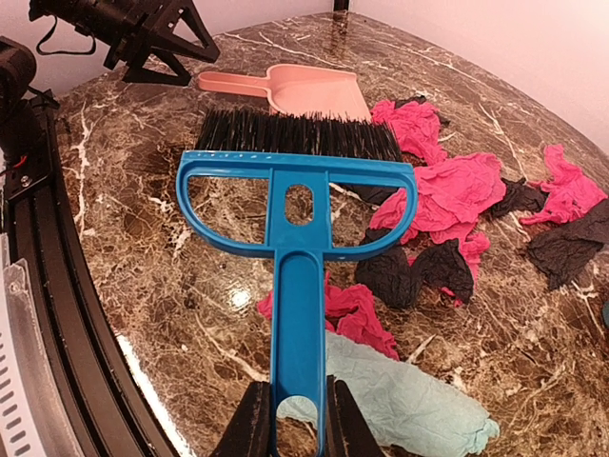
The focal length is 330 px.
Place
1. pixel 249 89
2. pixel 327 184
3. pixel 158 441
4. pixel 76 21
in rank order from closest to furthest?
1. pixel 327 184
2. pixel 158 441
3. pixel 76 21
4. pixel 249 89

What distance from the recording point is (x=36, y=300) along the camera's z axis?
20.6 cm

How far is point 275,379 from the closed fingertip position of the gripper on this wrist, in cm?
0.9

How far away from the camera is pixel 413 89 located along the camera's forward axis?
1.388 feet

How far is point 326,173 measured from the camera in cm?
13.8

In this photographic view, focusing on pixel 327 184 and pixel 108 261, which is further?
pixel 108 261

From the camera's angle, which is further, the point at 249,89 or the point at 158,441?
the point at 249,89

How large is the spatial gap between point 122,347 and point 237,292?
9.2cm

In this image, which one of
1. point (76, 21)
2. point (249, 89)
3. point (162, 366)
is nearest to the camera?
point (162, 366)

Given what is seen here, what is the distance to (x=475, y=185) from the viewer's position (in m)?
0.265

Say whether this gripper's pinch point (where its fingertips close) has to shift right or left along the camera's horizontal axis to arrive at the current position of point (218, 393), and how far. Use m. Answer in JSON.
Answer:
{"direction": "left", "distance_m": 0.048}

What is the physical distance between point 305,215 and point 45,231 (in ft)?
0.823

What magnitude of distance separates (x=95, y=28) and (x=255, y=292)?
0.947 feet

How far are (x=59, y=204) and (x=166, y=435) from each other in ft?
0.819

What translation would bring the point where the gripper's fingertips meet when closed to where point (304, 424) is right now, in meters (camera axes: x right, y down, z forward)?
(0.005, 0.063, 0.076)

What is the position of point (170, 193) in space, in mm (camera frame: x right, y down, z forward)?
(-114, -33, 282)

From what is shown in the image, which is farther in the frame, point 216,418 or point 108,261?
point 108,261

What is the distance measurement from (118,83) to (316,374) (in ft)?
1.718

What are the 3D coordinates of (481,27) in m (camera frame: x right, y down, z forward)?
(0.370, -0.402, 0.488)

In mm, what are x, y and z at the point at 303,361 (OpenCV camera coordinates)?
(2, 43, 101)

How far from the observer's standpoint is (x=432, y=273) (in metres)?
0.215

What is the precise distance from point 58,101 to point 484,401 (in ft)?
2.163

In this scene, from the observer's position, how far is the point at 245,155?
13.7 centimetres

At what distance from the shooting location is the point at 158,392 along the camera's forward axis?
0.177 metres

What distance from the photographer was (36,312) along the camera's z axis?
200 mm

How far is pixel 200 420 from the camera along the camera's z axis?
0.169 meters

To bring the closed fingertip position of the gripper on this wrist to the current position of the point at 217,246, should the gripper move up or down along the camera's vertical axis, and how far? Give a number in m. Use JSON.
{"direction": "up", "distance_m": 0.045}
